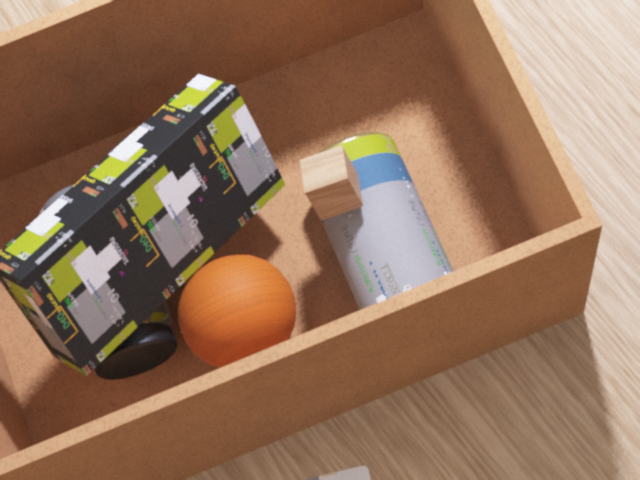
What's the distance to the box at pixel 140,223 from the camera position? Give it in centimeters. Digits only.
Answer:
92.4
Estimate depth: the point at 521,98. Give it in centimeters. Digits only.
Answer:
86.8
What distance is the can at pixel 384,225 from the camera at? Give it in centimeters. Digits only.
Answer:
95.5
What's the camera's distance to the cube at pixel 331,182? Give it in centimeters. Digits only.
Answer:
93.2
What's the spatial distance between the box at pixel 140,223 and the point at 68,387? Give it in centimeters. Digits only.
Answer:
15.2
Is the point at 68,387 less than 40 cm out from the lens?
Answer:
no
